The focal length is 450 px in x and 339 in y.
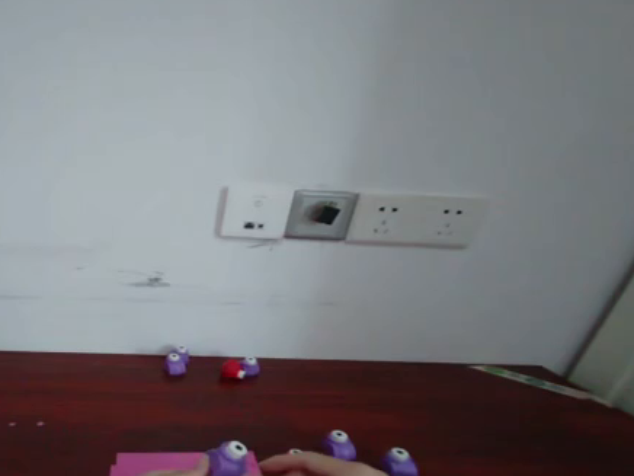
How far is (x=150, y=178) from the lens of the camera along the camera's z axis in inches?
22.76

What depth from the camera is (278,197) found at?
0.627 metres

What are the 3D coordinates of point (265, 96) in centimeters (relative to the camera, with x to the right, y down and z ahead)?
(-6.9, -22.9, 60.7)

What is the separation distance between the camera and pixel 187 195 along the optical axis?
591 mm

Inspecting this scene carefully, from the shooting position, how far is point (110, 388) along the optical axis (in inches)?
21.33

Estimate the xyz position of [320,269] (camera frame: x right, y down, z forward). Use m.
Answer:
(0.000, 0.058, 0.672)

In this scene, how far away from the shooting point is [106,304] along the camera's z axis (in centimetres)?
59.9

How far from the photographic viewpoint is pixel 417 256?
0.721 metres

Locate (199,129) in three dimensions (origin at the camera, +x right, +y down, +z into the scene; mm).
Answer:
(-148, -183, 589)

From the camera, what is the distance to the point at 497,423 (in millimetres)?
634

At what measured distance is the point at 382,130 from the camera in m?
0.664

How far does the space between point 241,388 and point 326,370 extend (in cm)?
15.0

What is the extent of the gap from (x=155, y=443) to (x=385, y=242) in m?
0.457

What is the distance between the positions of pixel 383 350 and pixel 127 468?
0.474 meters

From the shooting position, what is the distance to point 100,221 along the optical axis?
570mm

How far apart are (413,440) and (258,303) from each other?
0.283m

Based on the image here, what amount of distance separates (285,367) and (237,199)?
34.2 centimetres
